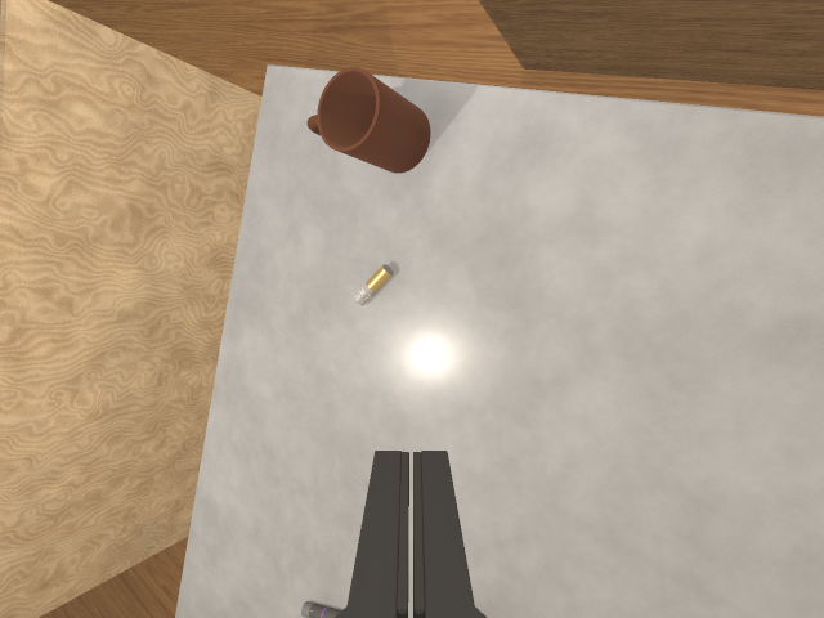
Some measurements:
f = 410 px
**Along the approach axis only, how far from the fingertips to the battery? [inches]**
12.3in

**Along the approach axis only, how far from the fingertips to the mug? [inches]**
13.9in

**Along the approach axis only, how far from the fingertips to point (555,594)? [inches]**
5.3in

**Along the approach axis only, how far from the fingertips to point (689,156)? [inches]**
9.2in

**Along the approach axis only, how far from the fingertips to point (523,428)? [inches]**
8.0in

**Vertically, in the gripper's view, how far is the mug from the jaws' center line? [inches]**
up: 2.8in

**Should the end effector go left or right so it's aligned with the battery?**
left

